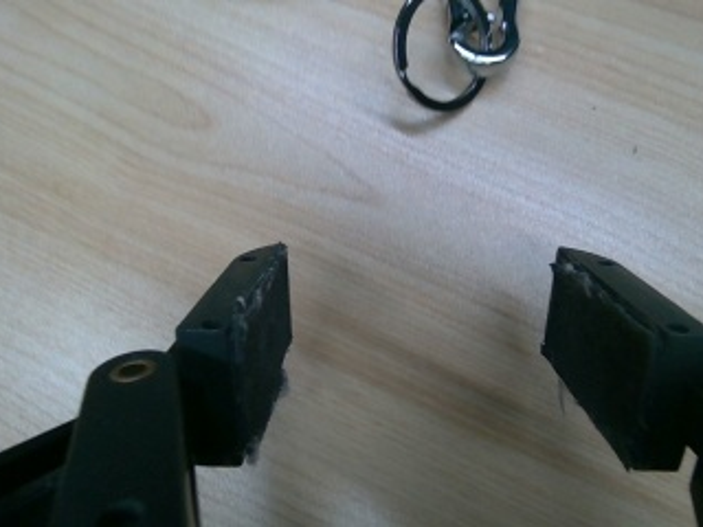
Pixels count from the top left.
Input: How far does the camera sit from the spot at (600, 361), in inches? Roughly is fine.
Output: roughly 3 in
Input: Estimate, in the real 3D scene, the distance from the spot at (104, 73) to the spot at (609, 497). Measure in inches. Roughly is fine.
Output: roughly 6 in
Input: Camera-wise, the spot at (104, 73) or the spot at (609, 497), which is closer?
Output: the spot at (609, 497)
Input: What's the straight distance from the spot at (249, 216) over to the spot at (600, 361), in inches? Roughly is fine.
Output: roughly 3 in
